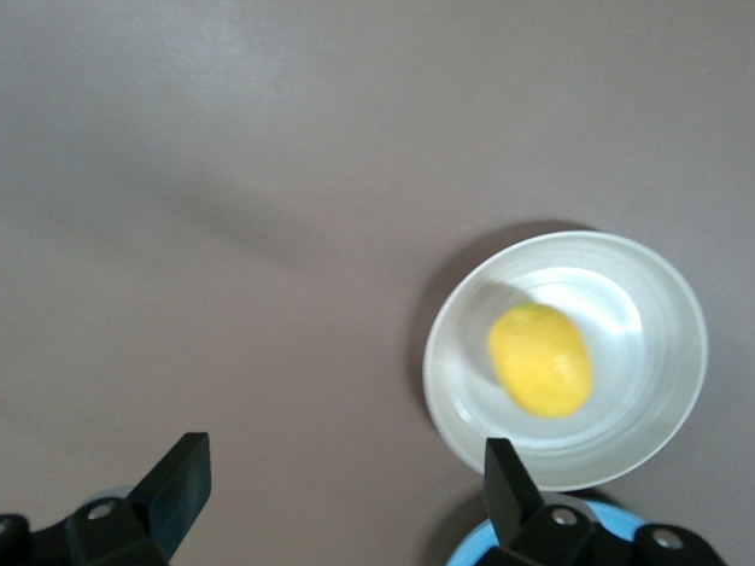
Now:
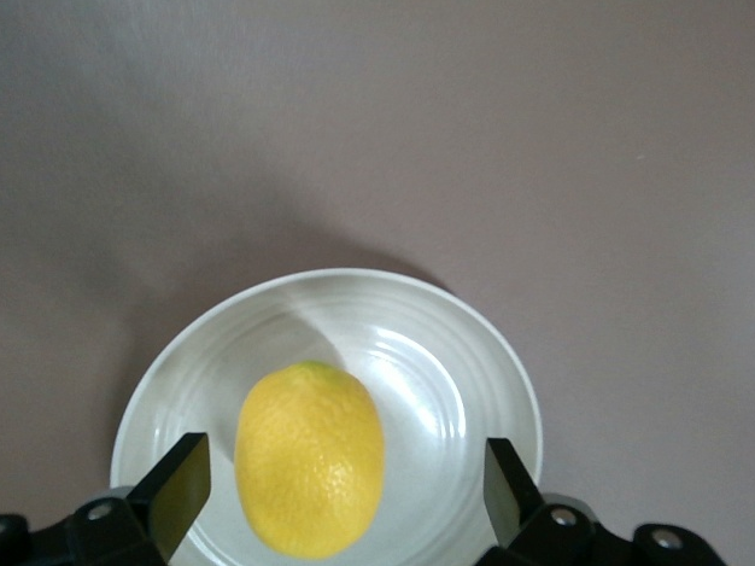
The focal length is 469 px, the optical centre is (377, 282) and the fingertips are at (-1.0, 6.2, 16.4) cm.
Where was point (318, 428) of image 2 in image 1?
[540, 339]
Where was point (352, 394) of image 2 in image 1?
[550, 314]
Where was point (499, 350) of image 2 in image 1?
[641, 255]
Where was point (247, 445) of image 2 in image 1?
[503, 361]
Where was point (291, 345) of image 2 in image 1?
[499, 299]
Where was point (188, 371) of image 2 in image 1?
[446, 335]
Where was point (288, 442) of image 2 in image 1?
[526, 351]
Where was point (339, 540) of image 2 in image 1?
[575, 399]
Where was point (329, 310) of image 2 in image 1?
[515, 270]
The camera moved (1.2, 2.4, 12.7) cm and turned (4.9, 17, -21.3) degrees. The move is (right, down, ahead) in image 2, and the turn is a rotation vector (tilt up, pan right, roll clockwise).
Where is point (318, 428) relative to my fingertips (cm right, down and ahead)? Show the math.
Same point in image 1: (540, 339)
Lens distortion: small
Without the rotation = (540, 339) rotated by (-4.9, -17, 21.3) degrees = (362, 405)
Disparity in x = 362 - 318 = 44 px
Pixels from centre = 362 - 377 = -15 px
Depth = (focal length * move right - pixels from centre * move ahead) / disparity = (469 * 1.2 - (-15) * 12.7) / 44 = (562.8 - (-190.5)) / 44 = 753.3 / 44 = 17.1 cm
Right of the camera = (x - centre x) * depth / focal length = (318 - 377) * 17.1 / 469 = -2.2 cm
Down from the camera = (y - centre y) * depth / focal length = (428 - 282) * 17.1 / 469 = 5.3 cm
Offset = (right, down, depth) - fingertips = (-2.2, 5.3, 17.1) - (-1.0, 6.2, 16.4) = (-1.2, -0.9, 0.7) cm
Is that point where the fingertips would close? maybe
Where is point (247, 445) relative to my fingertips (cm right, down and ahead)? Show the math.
Same point in image 1: (503, 361)
Lens distortion: small
Without the rotation = (503, 361) rotated by (-4.9, -17, 21.3) degrees = (321, 415)
Disparity in x = 321 - 247 = 74 px
Pixels from centre = 321 - 377 = -56 px
Depth = (focal length * move right - pixels from centre * move ahead) / disparity = (469 * 1.2 - (-56) * 12.7) / 74 = (562.8 - (-711.2)) / 74 = 1274 / 74 = 17.2 cm
Right of the camera = (x - centre x) * depth / focal length = (247 - 377) * 17.2 / 469 = -4.8 cm
Down from the camera = (y - centre y) * depth / focal length = (445 - 282) * 17.2 / 469 = 6.0 cm
Offset = (right, down, depth) - fingertips = (-4.8, 6.0, 17.2) - (-1.0, 6.2, 16.4) = (-3.8, -0.2, 0.8) cm
Is that point where the fingertips would close? maybe
